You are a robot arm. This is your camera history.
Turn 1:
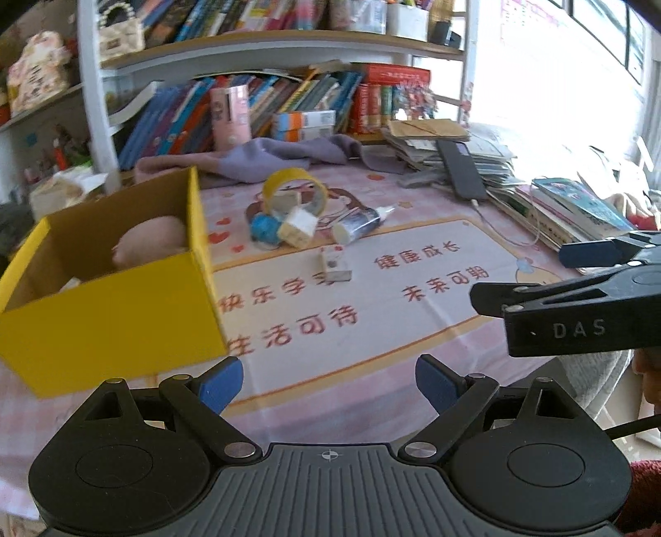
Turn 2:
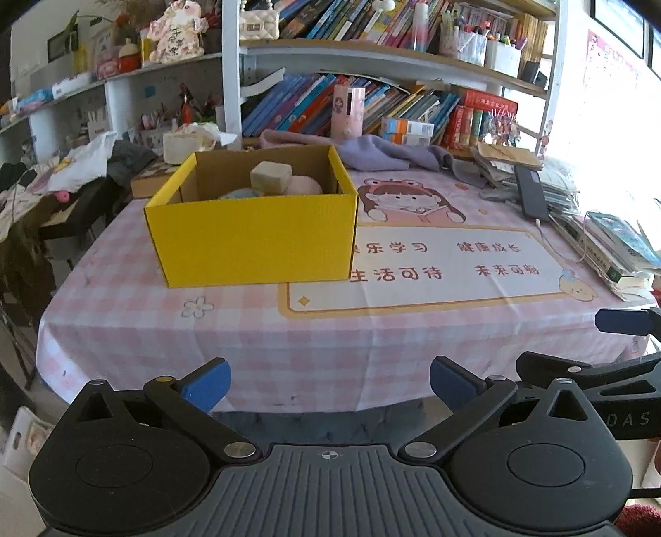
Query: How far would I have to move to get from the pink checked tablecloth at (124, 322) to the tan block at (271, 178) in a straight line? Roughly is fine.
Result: About 28 cm.
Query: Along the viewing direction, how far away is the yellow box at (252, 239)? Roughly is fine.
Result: About 33 cm.
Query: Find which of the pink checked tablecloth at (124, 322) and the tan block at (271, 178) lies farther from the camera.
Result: The tan block.
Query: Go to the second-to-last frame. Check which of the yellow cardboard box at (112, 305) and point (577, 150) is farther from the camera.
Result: Point (577, 150).
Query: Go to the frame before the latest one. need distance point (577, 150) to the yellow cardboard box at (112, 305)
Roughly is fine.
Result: About 200 cm.
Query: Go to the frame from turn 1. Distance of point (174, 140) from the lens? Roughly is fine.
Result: About 61 cm.
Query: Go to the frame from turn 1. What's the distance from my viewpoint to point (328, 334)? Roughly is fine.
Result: About 30 cm.
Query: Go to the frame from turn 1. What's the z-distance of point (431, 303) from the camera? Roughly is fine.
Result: About 33 cm.
